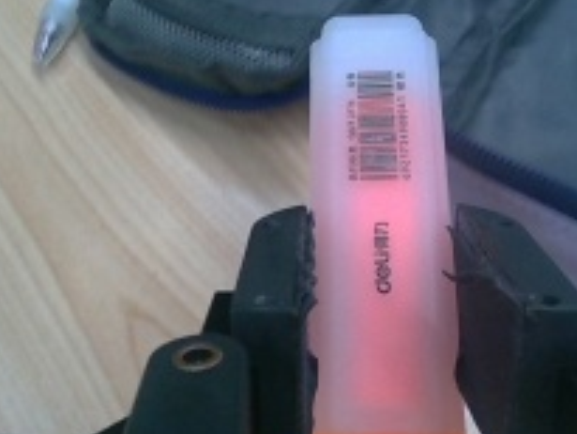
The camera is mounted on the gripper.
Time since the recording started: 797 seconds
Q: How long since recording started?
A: It has been 797 seconds since the recording started.
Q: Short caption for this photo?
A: Highlighter held in a black gripper
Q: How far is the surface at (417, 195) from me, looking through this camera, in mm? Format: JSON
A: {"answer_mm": 97}
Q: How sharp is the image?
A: Somewhat soft and low resolution
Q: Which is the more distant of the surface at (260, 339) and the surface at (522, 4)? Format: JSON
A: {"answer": "surface at (522, 4)"}
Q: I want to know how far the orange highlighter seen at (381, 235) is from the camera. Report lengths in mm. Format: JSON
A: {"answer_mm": 96}
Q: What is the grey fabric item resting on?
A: The grey fabric item is resting on a light wood-grain surface.
